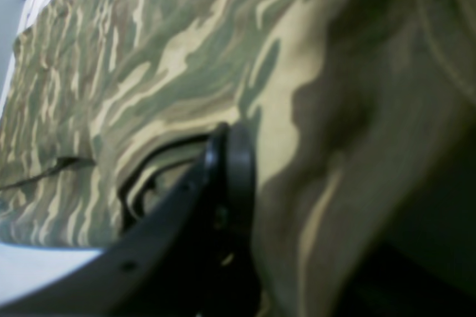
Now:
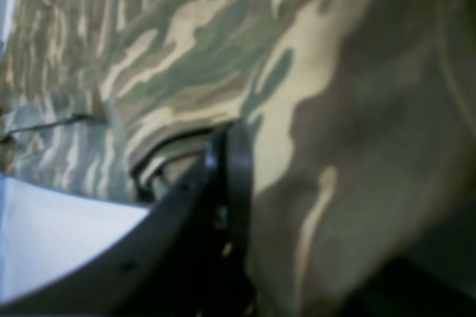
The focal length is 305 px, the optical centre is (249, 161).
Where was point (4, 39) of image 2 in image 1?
out of view
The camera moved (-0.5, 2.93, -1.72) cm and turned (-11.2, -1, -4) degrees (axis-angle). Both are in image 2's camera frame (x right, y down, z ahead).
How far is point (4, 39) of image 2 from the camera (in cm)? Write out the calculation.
Match in image 1: out of view, so can't triangulate
Depth by eye ≈ 57.5 cm
